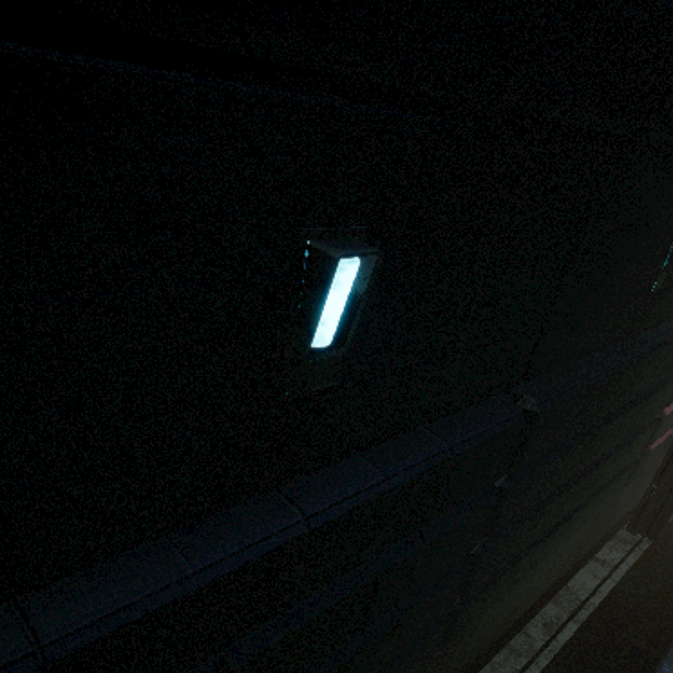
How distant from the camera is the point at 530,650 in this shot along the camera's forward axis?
31.5 ft

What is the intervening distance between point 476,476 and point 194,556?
2.82 meters

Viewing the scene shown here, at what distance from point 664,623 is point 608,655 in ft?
6.12

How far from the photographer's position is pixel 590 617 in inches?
414

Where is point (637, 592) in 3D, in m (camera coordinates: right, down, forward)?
(6.44, 5.48, 11.35)

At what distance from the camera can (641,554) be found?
41.0ft

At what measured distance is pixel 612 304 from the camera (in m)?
6.17

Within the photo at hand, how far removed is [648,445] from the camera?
10.4m

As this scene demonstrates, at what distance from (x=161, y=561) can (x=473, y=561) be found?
4.29 metres

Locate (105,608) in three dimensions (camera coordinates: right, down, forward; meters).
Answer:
(-1.07, 1.29, 2.65)

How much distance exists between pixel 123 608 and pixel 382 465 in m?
1.93

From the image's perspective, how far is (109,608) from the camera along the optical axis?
8.72ft

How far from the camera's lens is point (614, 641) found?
10.1m

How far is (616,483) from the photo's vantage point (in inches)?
387

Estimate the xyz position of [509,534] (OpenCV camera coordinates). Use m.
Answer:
(2.07, 2.38, 6.52)

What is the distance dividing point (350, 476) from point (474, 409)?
1672 millimetres

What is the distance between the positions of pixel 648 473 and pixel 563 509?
708 cm

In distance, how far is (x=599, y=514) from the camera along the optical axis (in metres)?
11.3
